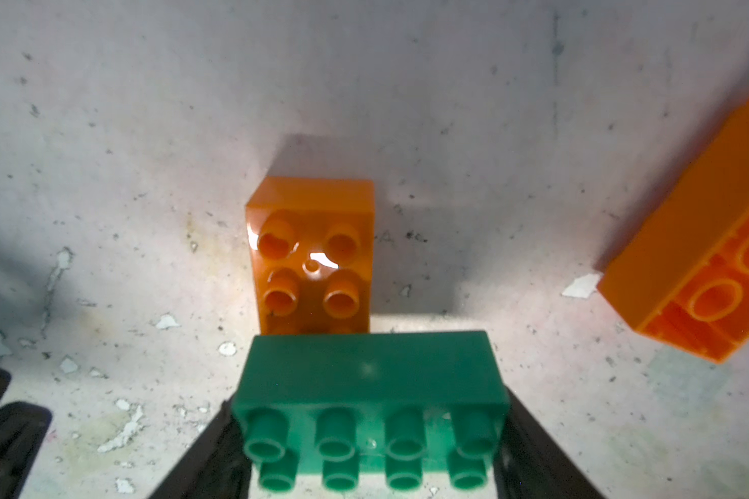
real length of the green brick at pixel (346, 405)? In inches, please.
2.4
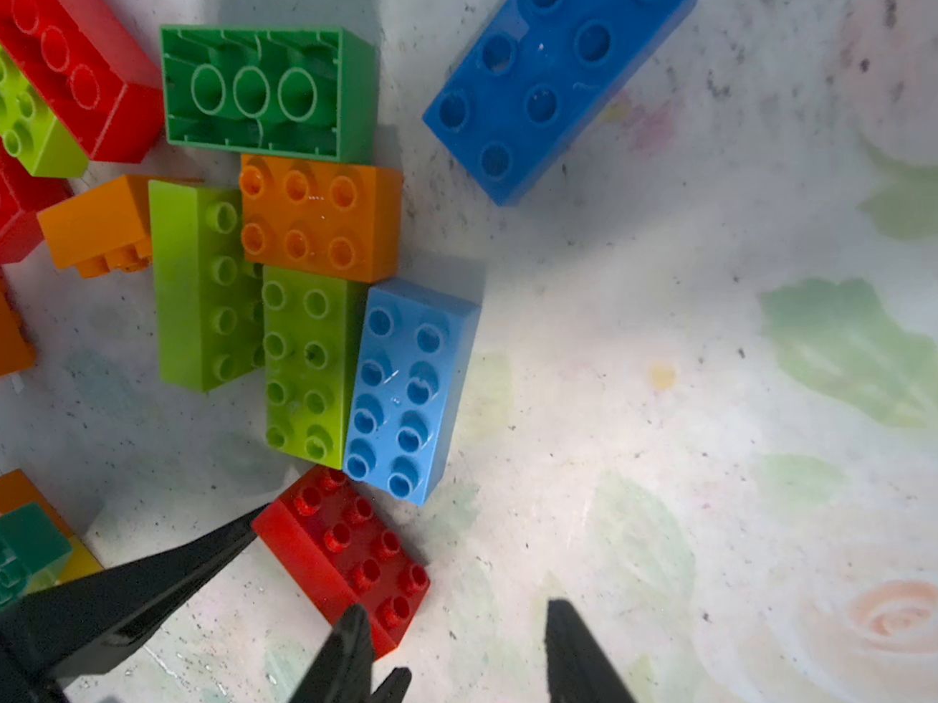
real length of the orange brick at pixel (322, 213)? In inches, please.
2.0
